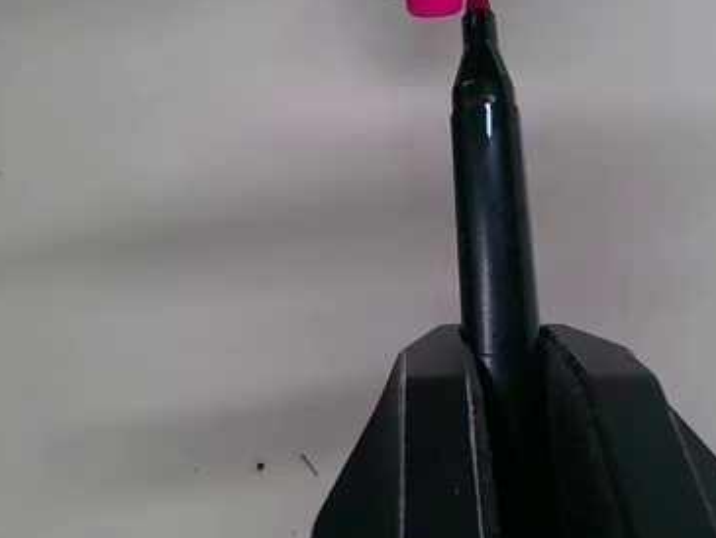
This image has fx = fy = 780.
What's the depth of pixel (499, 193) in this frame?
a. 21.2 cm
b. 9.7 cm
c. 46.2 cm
b
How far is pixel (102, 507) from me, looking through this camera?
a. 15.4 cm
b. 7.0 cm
a
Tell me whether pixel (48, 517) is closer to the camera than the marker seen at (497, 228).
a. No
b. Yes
a
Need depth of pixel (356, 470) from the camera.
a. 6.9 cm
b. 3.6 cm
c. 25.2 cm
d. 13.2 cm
a
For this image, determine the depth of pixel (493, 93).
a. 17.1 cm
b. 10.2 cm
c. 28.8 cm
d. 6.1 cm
b
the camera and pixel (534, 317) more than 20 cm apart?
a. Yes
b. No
b
